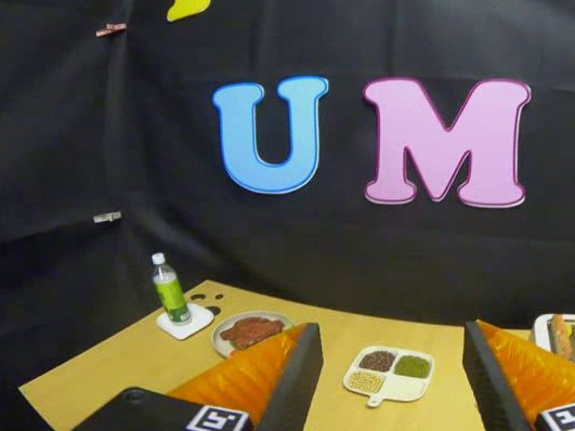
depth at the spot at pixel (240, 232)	103.7 centimeters
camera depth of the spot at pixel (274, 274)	103.7 centimeters
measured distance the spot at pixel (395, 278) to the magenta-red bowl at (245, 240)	can't see any magenta-red bowl
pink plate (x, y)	can't see any pink plate
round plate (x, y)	(249, 331)
